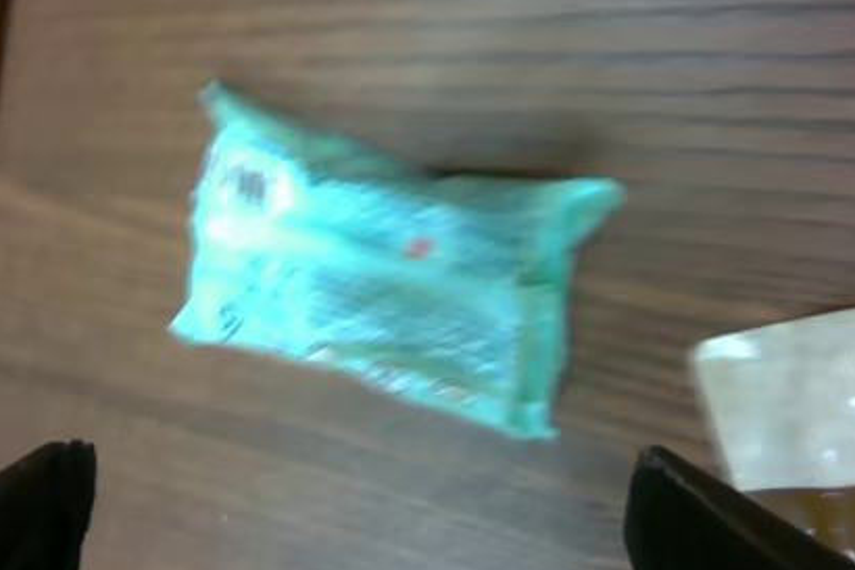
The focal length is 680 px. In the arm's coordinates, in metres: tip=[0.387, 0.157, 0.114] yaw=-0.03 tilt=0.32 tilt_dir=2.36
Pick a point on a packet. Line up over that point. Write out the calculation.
Packet: at (382, 274)
Going straight down, the gripper lands at: (437, 288)
Error right in the picture ≈ -0.015 m
Error up in the picture ≈ 0.003 m
Picture right, in the arm's axes = (cos(yaw), sin(yaw)) = (cos(-0.03), sin(-0.03)) = (1.000, -0.030)
Picture up, in the arm's axes = (-sin(yaw), cos(yaw)) = (0.030, 1.000)
Move = error right × picture right + error up × picture up = -0.015 × (1.000, -0.030) + 0.003 × (0.030, 1.000) = (-0.015, 0.003) m
New position = tip + move = (0.387, 0.157) + (-0.015, 0.003) = (0.372, 0.160) m
Length of the move = √((-0.015)² + 0.003²) = 0.015 m
Lined up before moving (within 0.02 m)? 0.015 < 0.02, so yes
